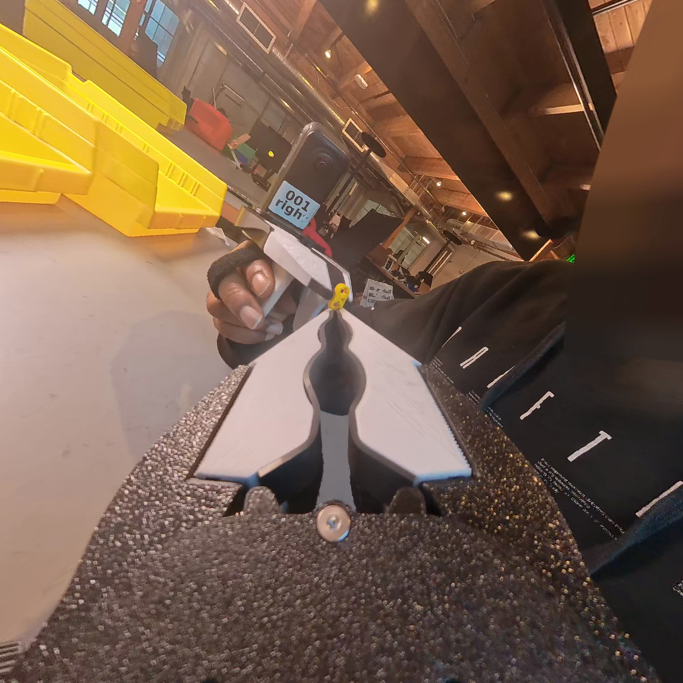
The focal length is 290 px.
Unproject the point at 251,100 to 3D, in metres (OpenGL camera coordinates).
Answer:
(-1.543, 4.123, -4.903)

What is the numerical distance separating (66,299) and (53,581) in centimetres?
19.8

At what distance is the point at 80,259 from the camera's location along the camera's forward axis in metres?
0.271

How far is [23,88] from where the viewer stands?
281 mm

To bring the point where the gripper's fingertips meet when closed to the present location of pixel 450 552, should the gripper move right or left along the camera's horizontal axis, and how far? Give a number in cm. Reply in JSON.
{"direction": "right", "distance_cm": 1.8}

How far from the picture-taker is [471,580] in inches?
1.78

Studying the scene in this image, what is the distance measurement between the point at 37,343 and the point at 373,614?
0.247 meters

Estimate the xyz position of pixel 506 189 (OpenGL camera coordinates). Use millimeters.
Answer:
(2505, 2300, -4345)

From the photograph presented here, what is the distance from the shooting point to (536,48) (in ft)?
9.517

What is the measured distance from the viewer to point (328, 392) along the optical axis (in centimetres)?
33.5

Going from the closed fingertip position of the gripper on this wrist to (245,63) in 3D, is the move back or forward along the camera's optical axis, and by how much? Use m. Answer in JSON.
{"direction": "forward", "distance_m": 4.595}

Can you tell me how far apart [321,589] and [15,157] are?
0.376 meters

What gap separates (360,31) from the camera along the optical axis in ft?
10.054

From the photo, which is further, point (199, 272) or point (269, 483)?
point (199, 272)

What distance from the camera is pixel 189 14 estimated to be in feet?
14.071

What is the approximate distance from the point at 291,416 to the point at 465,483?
0.147 ft

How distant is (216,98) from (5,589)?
232.54 inches

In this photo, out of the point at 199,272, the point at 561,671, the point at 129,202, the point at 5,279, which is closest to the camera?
the point at 561,671

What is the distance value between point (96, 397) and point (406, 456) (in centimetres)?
20.2

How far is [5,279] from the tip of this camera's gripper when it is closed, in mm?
247

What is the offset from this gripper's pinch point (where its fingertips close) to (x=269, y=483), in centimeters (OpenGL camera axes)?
(-1.6, -4.6, 8.8)

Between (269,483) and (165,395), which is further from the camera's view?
(165,395)

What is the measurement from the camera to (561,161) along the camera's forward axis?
393.1 cm

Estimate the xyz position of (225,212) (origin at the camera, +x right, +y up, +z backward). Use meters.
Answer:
(-0.247, 0.275, -0.609)

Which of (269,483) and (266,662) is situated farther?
(269,483)

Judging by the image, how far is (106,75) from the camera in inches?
26.59

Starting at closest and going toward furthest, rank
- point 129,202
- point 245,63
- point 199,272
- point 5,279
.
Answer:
point 5,279, point 129,202, point 199,272, point 245,63
